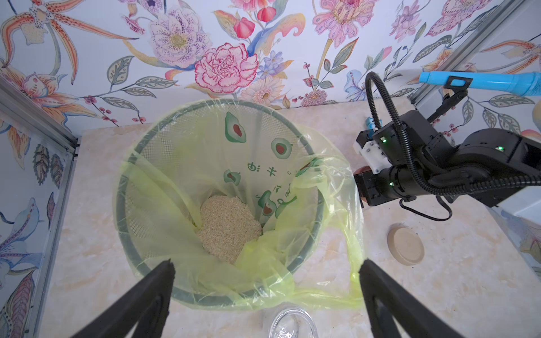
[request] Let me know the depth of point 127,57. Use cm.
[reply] roughly 39.3 centimetres
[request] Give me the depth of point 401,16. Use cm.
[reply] roughly 47.3 centimetres
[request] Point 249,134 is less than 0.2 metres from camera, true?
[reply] no
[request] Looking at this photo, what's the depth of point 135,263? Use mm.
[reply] roughly 175 millimetres
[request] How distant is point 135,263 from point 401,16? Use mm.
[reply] roughly 695 millimetres
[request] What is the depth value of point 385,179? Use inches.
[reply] roughly 13.8 inches
